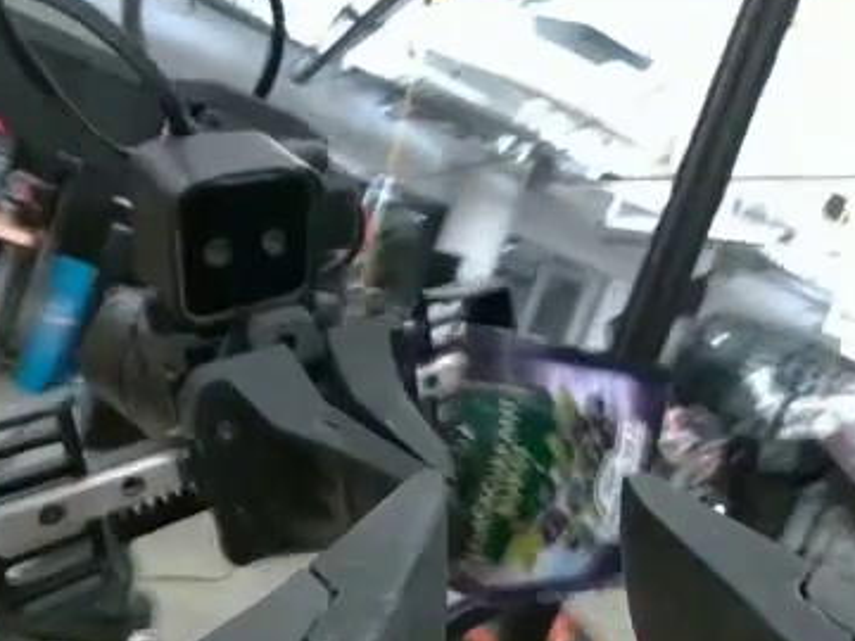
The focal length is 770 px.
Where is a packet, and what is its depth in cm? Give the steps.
Pixel: (547, 411)
Endpoints: (502, 600), (566, 350)
Size in the image = sqrt((566 - 502)**2 + (600 - 350)**2) = 258 px
Actual size ~ 6.0 cm
Depth = focal length * actual size / size in the image = 770 * 6.0 / 258 = 17.9 cm
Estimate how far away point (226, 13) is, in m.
4.451
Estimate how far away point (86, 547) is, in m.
0.201
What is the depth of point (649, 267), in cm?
64.8
